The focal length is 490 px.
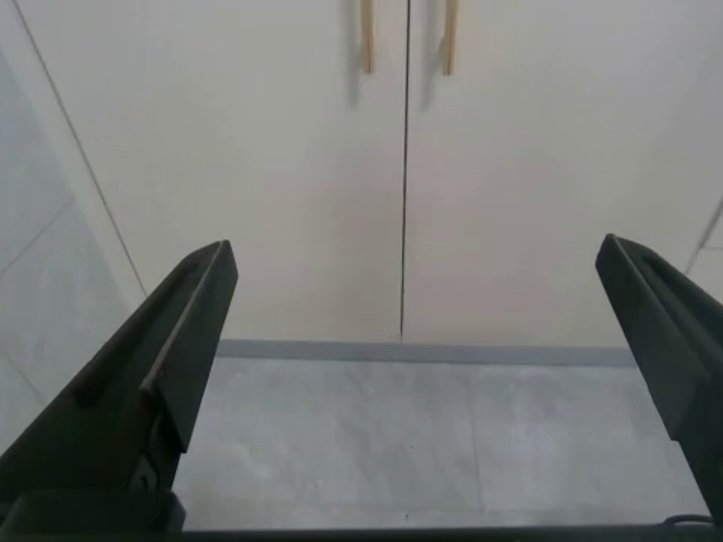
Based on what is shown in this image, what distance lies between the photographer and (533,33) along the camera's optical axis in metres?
0.423

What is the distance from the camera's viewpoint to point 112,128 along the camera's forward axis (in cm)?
51.1

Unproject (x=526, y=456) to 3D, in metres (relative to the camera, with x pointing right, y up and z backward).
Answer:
(0.233, -0.263, -0.677)

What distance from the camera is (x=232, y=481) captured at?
2.192ft

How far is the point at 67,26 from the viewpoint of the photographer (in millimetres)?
448

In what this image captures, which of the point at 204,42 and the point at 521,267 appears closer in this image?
the point at 204,42

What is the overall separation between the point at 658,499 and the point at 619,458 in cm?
6.6

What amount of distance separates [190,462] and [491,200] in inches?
21.10

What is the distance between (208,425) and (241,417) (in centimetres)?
4.9

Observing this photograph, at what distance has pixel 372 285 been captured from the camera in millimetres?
638

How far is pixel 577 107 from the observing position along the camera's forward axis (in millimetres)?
464

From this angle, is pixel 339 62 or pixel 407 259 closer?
pixel 339 62

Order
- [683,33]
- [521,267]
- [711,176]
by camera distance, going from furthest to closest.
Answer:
1. [521,267]
2. [711,176]
3. [683,33]

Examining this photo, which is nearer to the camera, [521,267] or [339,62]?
[339,62]

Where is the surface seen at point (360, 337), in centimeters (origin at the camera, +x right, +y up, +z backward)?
(-0.1, -9.7, -71.2)

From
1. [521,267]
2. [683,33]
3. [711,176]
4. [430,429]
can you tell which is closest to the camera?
[683,33]

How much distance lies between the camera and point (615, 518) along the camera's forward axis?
2.049 ft

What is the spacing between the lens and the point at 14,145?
484 mm

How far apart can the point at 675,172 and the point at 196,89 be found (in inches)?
19.57

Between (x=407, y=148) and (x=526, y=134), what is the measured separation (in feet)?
0.394

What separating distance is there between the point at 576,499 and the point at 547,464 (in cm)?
5.5

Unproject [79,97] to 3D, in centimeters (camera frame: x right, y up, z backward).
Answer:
(-27.7, 17.1, -49.1)

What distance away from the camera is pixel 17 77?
1.575 feet
